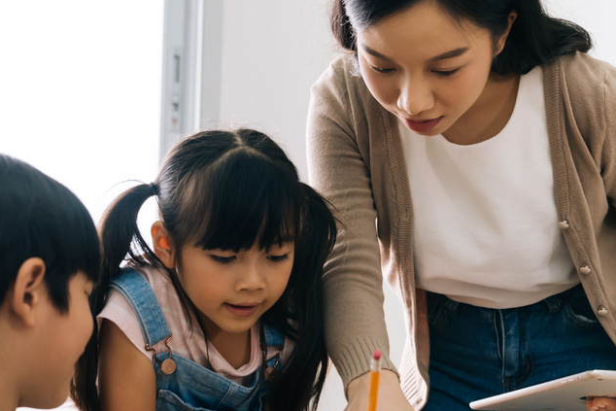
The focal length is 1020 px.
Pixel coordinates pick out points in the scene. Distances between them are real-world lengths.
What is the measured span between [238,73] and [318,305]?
1870 mm

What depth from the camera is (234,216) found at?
1.27 meters

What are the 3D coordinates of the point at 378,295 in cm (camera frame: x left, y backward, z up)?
(-9, -137, -12)

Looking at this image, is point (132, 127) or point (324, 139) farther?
point (132, 127)

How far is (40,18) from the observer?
3.04 meters

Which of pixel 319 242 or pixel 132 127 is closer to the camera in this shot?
pixel 319 242

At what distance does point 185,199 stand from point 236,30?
6.26 ft

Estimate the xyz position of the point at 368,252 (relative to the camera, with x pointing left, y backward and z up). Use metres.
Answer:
(-0.08, -1.39, -0.06)

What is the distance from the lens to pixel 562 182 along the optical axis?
4.56ft

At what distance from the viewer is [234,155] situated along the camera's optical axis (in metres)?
1.32

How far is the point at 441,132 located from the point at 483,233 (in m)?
0.16

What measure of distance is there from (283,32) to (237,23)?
15 centimetres

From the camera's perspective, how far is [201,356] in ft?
4.29

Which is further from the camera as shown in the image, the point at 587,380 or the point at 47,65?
the point at 47,65

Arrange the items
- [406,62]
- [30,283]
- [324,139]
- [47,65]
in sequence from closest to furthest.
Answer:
[30,283]
[406,62]
[324,139]
[47,65]

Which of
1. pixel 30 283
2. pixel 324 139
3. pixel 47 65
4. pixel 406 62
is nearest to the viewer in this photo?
pixel 30 283

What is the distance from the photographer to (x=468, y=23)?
1239 mm

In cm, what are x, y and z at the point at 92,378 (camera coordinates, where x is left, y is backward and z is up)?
(27, -128, -22)

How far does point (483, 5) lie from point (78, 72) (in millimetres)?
2065

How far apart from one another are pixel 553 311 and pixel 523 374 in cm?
10

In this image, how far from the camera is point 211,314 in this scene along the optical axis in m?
1.29

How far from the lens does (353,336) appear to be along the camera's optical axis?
4.27ft

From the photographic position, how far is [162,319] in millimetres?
1260
